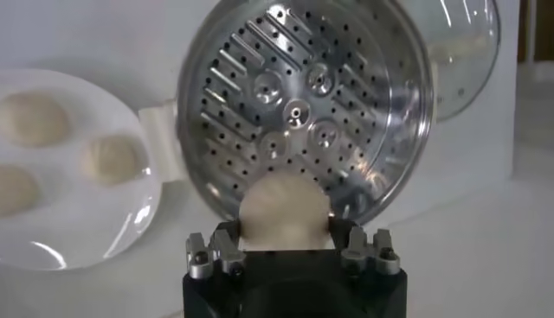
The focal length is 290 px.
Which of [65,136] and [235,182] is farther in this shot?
[65,136]

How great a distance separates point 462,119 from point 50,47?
773 millimetres

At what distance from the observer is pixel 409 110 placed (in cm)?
37.1

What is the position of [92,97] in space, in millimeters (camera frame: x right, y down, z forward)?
(-279, -100, 423)

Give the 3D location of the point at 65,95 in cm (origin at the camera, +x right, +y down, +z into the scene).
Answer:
(-31.4, -10.1, 41.6)

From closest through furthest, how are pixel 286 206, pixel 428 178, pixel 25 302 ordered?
pixel 286 206 → pixel 25 302 → pixel 428 178

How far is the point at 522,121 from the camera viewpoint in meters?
0.69

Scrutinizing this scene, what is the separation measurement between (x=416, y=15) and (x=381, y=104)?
0.27 m

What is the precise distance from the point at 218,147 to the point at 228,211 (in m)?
0.09

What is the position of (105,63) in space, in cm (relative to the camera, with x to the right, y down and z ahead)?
(-26.5, -15.3, 43.1)

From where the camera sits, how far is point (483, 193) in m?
0.71

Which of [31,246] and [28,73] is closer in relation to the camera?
[28,73]

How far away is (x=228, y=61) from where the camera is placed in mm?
339

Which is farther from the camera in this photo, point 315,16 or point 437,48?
point 437,48

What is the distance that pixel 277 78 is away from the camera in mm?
359

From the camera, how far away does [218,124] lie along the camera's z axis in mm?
356

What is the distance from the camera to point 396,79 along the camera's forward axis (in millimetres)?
380

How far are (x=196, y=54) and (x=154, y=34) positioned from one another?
0.18 m

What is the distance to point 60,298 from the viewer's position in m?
0.51

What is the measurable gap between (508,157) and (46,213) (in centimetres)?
98.2

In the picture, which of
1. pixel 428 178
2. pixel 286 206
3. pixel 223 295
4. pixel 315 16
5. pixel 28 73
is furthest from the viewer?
pixel 428 178

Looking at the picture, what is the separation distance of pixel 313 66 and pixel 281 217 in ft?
0.74

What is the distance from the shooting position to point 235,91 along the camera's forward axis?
13.80 inches
